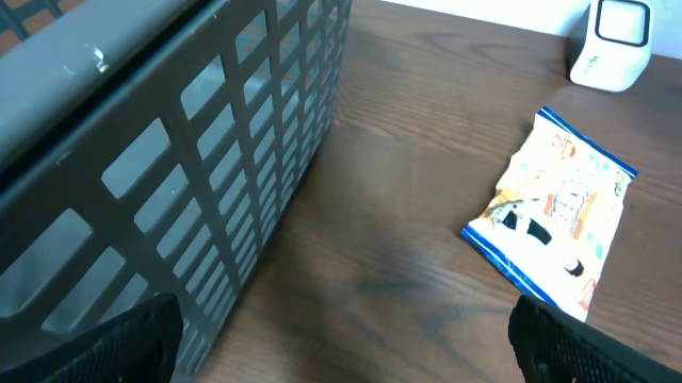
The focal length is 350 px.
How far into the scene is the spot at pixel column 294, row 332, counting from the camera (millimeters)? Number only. 297
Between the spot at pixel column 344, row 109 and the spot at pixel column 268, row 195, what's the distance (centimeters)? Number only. 24.3
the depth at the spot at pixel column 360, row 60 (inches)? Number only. 20.5
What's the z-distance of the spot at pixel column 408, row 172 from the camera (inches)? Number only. 15.9
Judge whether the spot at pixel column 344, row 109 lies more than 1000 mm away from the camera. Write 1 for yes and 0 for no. 0
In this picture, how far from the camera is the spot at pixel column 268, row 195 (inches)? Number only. 9.7
